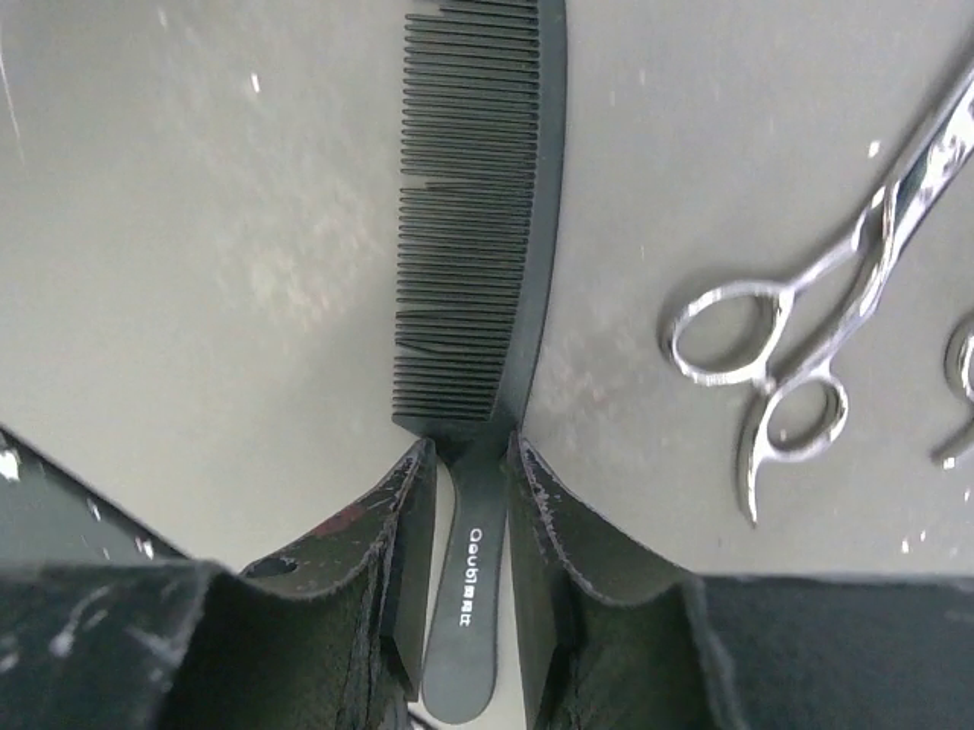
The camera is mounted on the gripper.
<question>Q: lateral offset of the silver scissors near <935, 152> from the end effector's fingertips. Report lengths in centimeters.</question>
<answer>10.9 centimeters right</answer>
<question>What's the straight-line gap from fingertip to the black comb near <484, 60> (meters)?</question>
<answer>0.090 meters</answer>
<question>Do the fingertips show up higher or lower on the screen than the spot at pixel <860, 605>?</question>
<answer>higher</answer>
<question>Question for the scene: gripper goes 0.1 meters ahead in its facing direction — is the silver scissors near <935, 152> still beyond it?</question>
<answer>no</answer>
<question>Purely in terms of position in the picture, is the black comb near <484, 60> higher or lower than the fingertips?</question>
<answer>higher</answer>
